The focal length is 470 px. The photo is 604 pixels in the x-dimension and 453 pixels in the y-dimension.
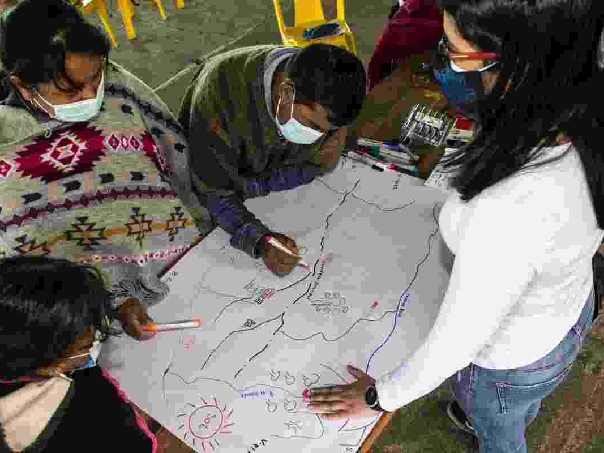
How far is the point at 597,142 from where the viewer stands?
80 cm

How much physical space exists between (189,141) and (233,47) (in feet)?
10.1

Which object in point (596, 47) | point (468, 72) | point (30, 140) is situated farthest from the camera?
point (30, 140)

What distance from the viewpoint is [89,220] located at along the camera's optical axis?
1529 millimetres

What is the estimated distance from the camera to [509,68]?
0.73 m

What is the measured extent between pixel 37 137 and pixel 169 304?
651 millimetres

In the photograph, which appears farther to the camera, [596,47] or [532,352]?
[532,352]

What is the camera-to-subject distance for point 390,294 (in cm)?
136

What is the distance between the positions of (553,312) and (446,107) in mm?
1207

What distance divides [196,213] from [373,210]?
0.73 meters

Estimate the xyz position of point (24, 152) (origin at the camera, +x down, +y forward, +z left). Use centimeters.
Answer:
(-22, 139, 83)

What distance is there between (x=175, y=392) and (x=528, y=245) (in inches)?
35.2

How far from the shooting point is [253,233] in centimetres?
147

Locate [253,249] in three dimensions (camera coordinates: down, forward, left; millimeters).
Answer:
(71, 1460, 151)

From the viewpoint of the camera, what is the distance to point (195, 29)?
474cm

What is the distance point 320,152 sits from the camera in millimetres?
1723

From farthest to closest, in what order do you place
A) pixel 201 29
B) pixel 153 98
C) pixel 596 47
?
1. pixel 201 29
2. pixel 153 98
3. pixel 596 47

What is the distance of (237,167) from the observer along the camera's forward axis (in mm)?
1696

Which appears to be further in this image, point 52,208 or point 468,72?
point 52,208

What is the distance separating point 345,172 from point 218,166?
0.45 m

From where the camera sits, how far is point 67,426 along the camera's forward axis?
941mm

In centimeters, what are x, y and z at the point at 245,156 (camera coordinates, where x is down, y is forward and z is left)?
(-26, 173, 21)
